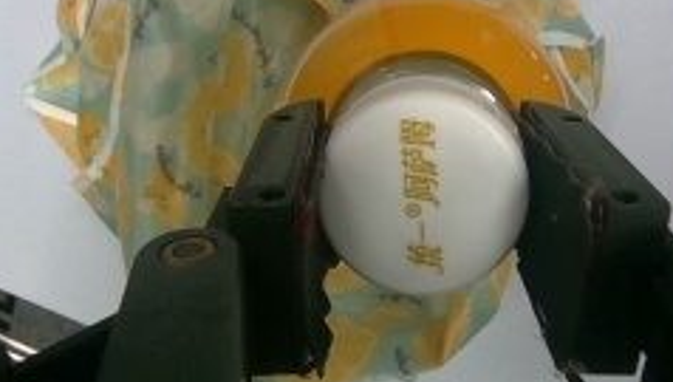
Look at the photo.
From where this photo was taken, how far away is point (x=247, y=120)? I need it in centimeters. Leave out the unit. 33.4
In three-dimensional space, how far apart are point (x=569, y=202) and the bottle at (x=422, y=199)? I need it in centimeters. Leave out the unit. 2.1
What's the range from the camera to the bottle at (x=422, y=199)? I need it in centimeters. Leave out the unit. 9.1
